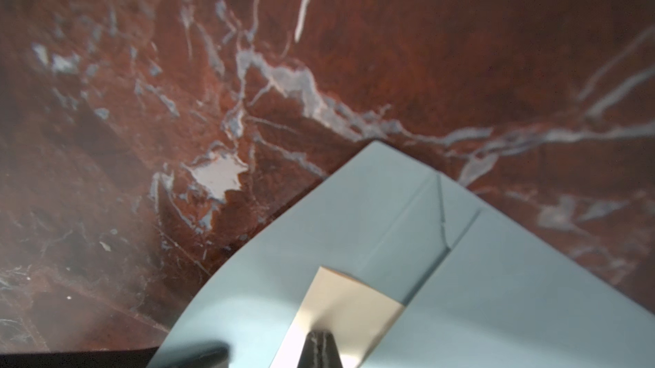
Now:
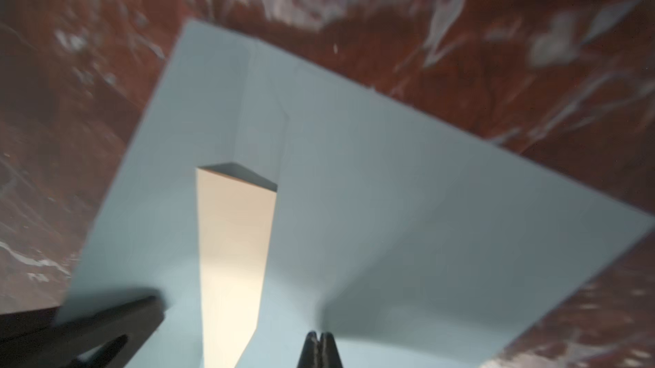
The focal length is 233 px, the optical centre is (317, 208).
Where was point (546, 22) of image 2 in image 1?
[552, 200]
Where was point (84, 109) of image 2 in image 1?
[60, 133]
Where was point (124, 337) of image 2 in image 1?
moved
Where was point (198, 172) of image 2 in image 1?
moved
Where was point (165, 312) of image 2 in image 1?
moved
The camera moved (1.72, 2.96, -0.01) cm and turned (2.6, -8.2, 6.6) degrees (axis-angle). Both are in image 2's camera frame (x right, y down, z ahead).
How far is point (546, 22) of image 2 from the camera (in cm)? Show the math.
Same point in image 1: (552, 200)
Lens distortion: small, but non-square pixels can throw off triangulation
Depth by eye ~ 4.9 cm
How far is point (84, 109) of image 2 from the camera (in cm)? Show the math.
Same point in image 1: (60, 133)
Lens distortion: small, but non-square pixels can throw off triangulation
Depth by eye ~ 10.5 cm
